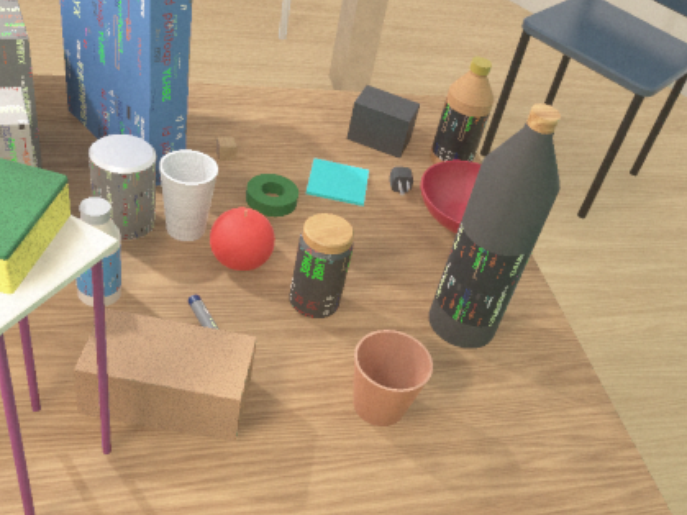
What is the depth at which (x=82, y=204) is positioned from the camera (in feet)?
2.817

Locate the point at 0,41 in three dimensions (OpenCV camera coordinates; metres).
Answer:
(-0.372, -0.234, 0.922)

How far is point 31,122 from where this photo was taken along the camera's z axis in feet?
3.278

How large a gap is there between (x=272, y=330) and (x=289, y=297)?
0.053 meters

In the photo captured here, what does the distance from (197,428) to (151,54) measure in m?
0.440

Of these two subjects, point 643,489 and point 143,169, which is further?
point 143,169

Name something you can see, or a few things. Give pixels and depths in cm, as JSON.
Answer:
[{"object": "can", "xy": [125, 182], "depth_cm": 94.9}, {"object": "bottle", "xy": [497, 233], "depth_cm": 85.5}, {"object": "cup", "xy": [186, 195], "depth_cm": 97.2}]

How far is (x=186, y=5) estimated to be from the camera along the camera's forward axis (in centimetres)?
95.6

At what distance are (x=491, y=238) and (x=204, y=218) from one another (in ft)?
1.204

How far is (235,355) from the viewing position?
815mm

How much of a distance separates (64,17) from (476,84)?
0.560 m

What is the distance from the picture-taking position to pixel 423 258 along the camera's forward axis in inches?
42.78

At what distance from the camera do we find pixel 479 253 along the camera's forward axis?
34.67 inches

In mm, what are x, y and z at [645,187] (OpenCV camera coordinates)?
(1008, -233, 2637)

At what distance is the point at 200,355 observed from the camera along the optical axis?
808 mm

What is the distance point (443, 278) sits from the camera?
953mm
